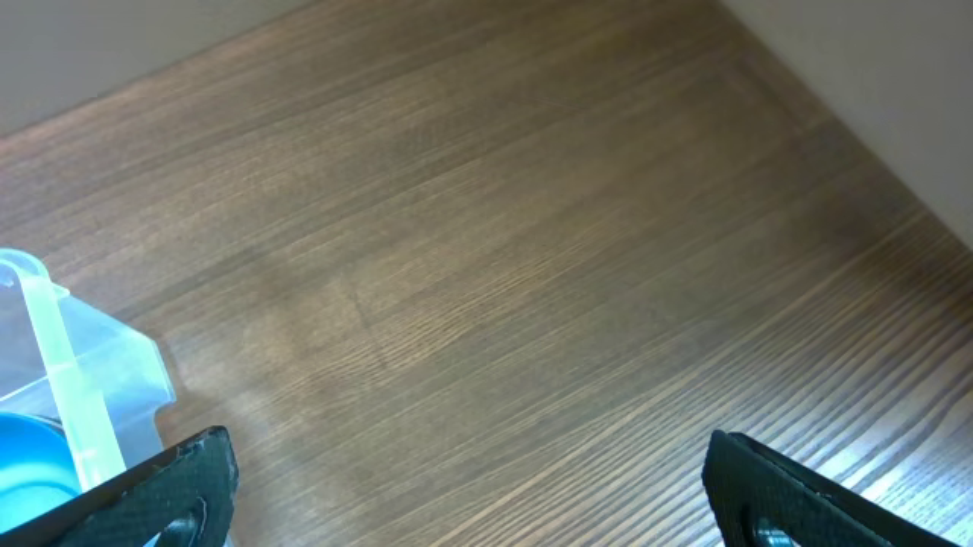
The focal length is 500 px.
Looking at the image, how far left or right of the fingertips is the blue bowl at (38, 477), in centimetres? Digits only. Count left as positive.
+29.3

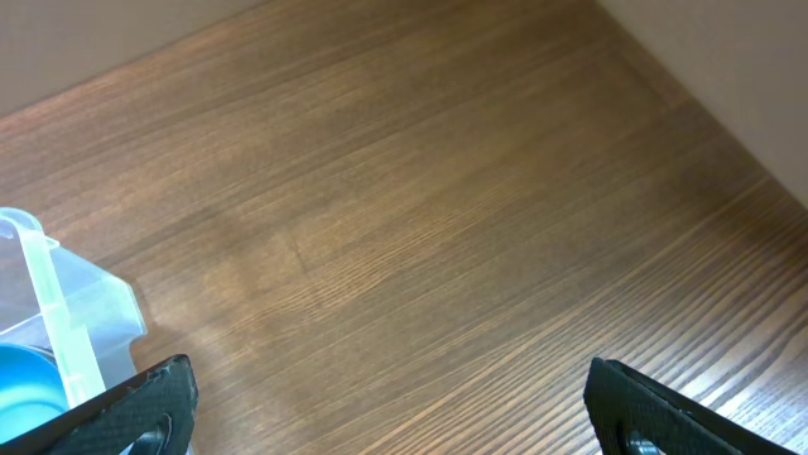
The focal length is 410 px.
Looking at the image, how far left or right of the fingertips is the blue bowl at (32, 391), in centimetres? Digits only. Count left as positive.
+29.3

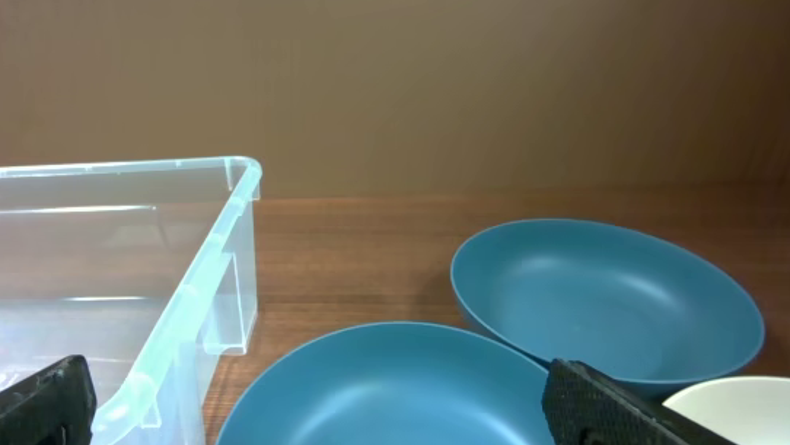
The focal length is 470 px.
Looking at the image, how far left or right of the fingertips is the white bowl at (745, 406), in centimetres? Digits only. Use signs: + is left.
-21.9

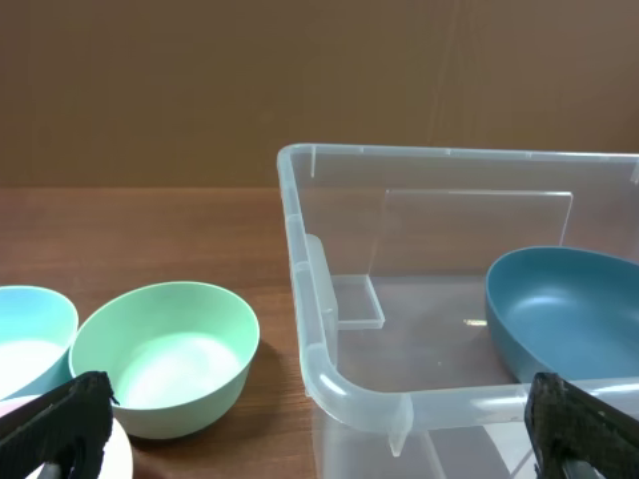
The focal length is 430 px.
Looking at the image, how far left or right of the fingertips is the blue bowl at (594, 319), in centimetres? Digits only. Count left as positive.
-23.2

